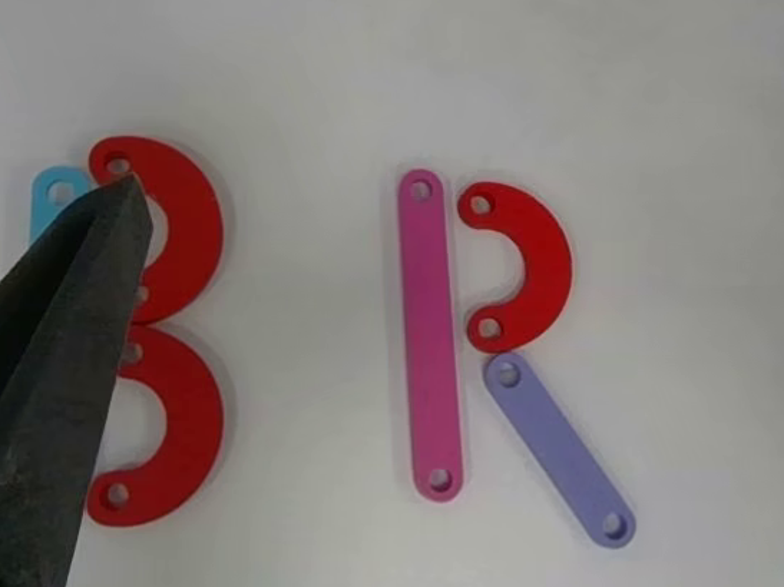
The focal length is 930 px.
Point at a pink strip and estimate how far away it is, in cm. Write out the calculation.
Position in the image: (419, 192)
Edges: (421, 170), (439, 499)
Size in pixels = √((439 − 421)² + (499 − 170)²) = 329 px
Actual size ≈ 12.9 cm
Distance from the camera = focal length × actual size ÷ size in pixels = 930 × 12.9 ÷ 329 = 36.5 cm
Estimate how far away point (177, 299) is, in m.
0.344
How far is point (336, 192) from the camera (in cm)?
37.0
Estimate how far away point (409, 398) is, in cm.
35.4
